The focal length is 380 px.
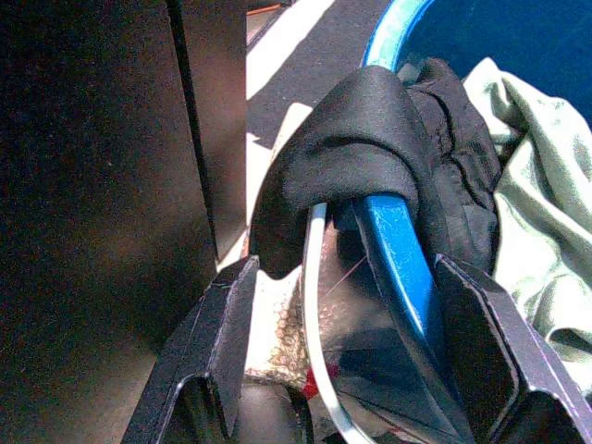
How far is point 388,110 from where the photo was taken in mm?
133

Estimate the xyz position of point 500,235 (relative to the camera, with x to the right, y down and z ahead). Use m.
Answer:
(0.108, 0.007, 0.205)

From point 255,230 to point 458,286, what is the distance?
104 millimetres

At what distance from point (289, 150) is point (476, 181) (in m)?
0.129

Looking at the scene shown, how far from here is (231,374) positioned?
8.2cm

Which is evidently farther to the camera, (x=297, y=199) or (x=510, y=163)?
(x=510, y=163)

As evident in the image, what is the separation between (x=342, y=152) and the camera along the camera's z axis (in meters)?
0.127

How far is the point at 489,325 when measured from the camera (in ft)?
0.251

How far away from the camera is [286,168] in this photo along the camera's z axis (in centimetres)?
13.9

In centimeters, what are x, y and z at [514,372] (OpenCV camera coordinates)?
(3.8, 2.7, 6.8)

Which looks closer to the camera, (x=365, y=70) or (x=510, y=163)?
(x=365, y=70)

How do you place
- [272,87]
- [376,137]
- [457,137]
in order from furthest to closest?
[272,87]
[457,137]
[376,137]

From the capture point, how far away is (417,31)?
0.216 metres

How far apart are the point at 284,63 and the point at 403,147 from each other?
788 mm

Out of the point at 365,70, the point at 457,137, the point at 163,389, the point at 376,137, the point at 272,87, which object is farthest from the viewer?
the point at 272,87

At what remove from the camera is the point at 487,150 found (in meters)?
0.220

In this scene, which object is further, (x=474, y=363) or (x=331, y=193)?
(x=331, y=193)

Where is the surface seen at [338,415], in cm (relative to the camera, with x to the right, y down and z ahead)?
(1.4, 7.3, 14.3)

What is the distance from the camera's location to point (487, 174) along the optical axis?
22.0 cm

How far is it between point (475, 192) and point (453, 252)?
0.072 meters

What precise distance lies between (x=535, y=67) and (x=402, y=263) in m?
0.250

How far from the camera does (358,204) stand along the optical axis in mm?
121

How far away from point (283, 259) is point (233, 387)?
0.093 m
